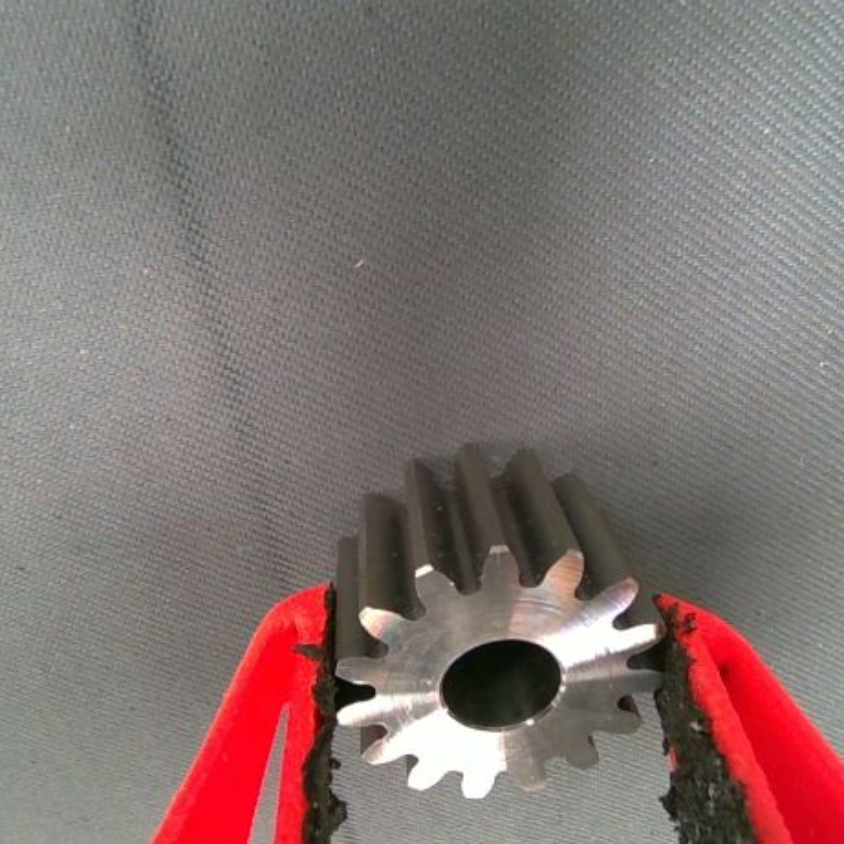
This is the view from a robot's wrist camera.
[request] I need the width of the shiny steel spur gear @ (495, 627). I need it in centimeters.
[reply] 4
